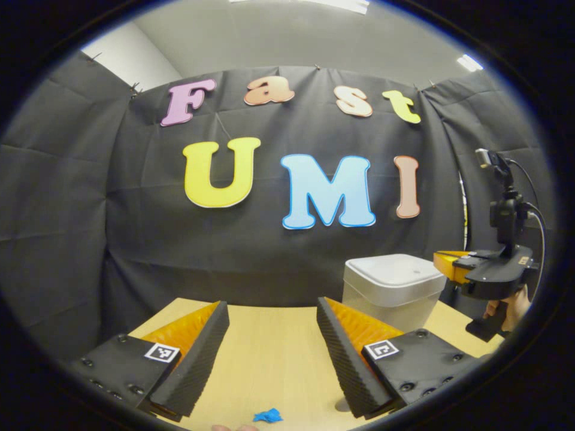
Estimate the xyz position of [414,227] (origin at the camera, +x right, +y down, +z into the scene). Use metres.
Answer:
(0.486, 0.047, 0.611)

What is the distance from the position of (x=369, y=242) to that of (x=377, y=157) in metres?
0.334

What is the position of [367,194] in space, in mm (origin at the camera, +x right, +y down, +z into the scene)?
(264, -78, 591)

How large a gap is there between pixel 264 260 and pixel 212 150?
43.8cm

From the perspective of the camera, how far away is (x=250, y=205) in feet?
1.876

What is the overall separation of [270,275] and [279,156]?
0.429 m

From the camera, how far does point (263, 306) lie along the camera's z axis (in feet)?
1.898

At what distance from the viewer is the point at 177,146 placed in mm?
566

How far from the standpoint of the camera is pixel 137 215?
0.544 meters

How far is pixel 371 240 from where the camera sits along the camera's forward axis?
596 mm

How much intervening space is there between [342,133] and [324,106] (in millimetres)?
146

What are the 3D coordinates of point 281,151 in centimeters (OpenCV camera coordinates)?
(-1.4, -23.1, 58.1)

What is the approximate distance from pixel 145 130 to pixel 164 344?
85.4cm

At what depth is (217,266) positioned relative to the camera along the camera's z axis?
561 millimetres

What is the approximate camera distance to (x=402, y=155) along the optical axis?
1.982ft

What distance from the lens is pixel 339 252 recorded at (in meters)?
0.590

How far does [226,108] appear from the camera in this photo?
575mm

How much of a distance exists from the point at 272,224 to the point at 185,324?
0.500 meters
